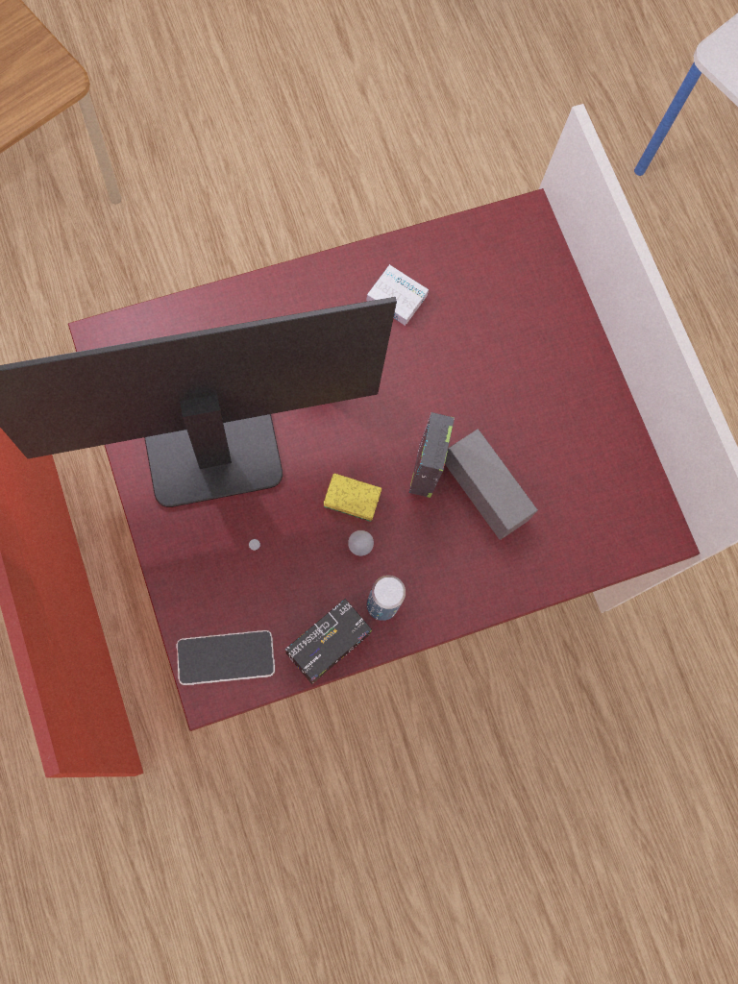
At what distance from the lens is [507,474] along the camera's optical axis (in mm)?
1746

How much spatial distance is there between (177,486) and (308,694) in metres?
0.74

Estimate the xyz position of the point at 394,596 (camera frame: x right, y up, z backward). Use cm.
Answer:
(3.9, -16.1, -162.3)

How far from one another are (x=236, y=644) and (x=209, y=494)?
0.26 meters

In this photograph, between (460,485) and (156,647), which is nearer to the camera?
(460,485)

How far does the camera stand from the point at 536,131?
274.0cm

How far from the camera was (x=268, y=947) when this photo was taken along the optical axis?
2.19 metres

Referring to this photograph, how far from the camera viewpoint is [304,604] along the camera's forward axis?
1745 mm

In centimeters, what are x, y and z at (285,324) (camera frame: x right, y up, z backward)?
(-10.7, 21.6, -135.4)

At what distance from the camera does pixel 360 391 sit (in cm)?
166.3

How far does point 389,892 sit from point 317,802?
0.24 meters

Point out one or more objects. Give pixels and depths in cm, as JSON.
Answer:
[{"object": "ball", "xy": [360, 543], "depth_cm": 173.5}, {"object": "sponge", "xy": [352, 497], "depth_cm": 177.1}]

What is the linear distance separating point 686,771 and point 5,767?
149.0 centimetres

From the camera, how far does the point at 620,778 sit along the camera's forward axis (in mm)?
2323

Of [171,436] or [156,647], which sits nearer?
[171,436]

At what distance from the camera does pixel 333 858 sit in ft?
7.35

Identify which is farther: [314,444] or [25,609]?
[314,444]

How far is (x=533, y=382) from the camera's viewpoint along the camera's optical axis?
1.87m
